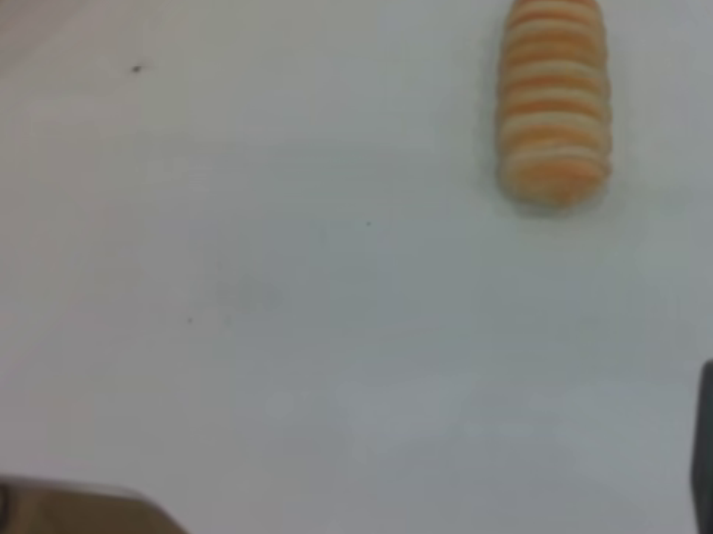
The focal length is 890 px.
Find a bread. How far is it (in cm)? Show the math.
Pixel: (556, 93)
Endpoints: (497, 97), (610, 97)
Size in the image = 610 − 497 = 113 px
True size ≈ 6.2 cm
Depth = focal length × true size / size in the image = 890 × 6.2 / 113 = 48.8 cm
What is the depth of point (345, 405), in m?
0.43
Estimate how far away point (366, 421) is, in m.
0.42
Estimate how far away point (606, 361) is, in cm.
44.3
